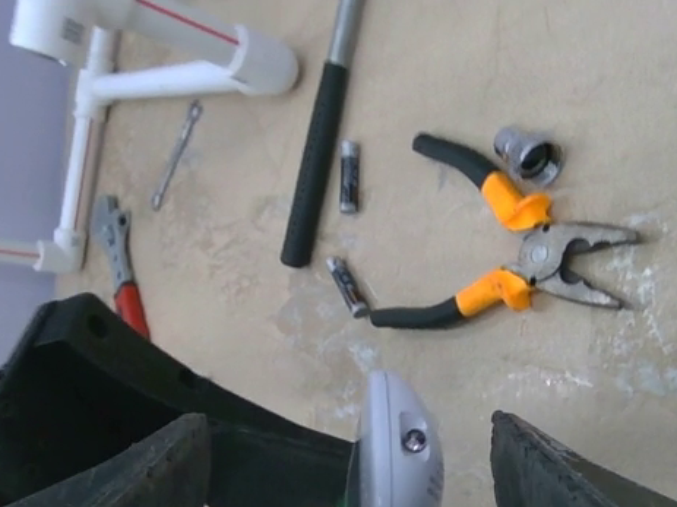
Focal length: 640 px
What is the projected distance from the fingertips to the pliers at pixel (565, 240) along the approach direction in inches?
4.7 inches.
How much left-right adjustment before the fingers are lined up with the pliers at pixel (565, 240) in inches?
Right by 3.5 inches.
